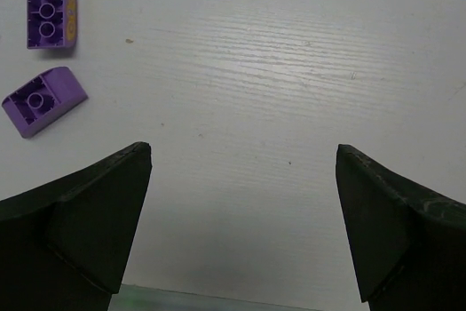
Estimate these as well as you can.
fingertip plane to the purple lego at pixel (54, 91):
0.108 m.
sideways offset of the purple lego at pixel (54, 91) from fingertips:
0.158 m left.
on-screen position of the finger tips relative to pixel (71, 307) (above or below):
Above.
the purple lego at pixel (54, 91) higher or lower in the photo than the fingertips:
Higher.
